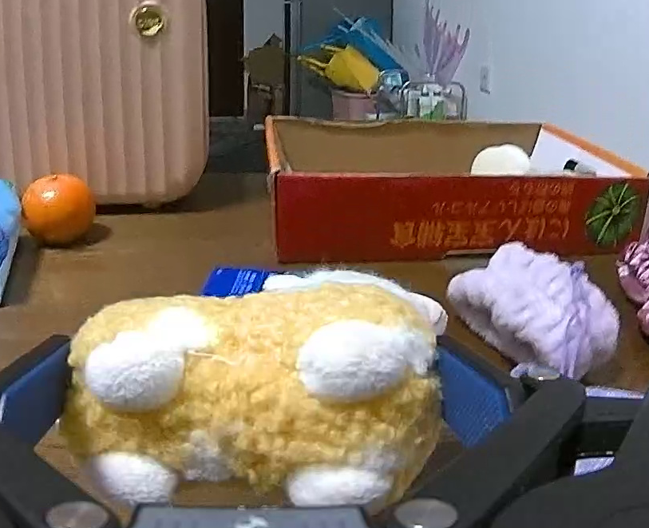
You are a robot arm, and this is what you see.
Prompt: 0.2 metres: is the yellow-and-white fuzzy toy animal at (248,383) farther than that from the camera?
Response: no

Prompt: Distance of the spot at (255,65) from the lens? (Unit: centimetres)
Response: 433.1 centimetres

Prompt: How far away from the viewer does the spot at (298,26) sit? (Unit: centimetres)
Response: 289.7 centimetres

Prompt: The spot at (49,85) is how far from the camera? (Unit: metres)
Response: 0.465 metres

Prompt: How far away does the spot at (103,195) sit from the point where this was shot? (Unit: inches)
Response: 20.4 inches

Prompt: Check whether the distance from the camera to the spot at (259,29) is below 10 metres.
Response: yes

